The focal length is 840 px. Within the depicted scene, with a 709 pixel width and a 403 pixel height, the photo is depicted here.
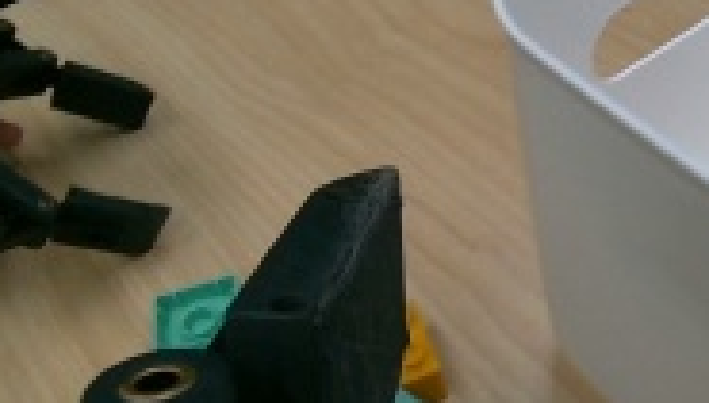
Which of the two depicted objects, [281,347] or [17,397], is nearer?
[281,347]

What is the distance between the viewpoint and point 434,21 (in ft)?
1.447

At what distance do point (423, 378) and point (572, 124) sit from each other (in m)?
0.130

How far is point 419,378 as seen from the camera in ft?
0.904

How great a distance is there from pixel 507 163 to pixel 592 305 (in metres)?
0.141

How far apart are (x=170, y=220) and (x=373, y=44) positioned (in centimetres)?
13.7

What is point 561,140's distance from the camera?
18.2 cm

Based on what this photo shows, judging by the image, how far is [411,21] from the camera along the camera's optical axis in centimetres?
44.6

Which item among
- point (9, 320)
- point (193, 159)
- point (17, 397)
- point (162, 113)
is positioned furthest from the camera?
point (162, 113)

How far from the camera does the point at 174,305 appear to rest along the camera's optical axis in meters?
0.337

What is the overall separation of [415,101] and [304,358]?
1.092 ft

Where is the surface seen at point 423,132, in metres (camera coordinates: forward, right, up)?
(0.385, 0.033, 0.032)

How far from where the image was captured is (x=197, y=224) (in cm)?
37.8

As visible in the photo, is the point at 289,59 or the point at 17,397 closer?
the point at 17,397

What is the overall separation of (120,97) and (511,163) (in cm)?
18.7

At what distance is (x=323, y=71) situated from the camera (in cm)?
43.3

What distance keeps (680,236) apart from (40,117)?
374 mm

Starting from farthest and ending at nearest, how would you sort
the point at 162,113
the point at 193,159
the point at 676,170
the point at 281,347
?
the point at 162,113, the point at 193,159, the point at 676,170, the point at 281,347

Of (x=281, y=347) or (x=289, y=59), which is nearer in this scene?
(x=281, y=347)

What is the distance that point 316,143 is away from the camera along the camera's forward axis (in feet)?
1.300

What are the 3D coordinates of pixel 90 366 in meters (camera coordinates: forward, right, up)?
(0.339, -0.096, -0.062)

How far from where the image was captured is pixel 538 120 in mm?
188

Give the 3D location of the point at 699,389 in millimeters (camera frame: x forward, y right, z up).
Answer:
(191, 84, -46)
